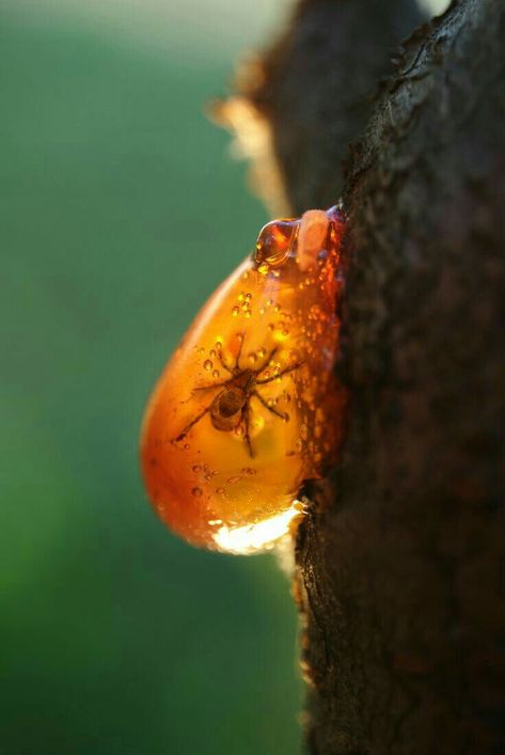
range to the small resin bead at pixel (250, 394): 8.2 centimetres.
the small resin bead at pixel (250, 394) span: 2.4 centimetres.
the small resin bead at pixel (250, 394) width estimate: 1.2 centimetres.
